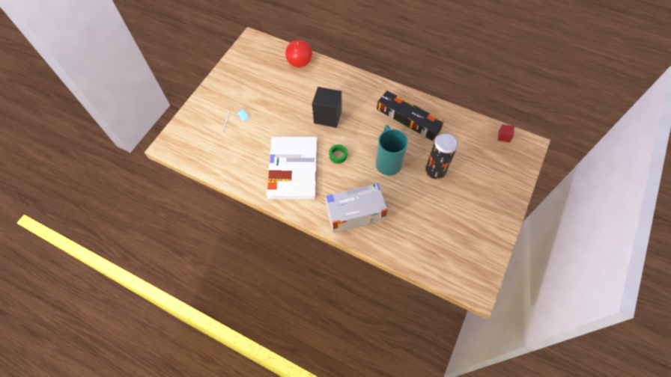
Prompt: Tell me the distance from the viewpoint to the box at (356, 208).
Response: ~100 cm.

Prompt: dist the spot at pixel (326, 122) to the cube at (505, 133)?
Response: ~46 cm.

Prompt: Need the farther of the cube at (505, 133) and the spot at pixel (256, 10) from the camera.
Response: The spot at pixel (256, 10).

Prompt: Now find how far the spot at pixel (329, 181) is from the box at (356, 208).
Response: ~14 cm.

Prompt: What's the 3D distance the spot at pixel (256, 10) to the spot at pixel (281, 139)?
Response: ~185 cm.

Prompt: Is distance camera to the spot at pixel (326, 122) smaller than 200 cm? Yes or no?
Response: Yes.

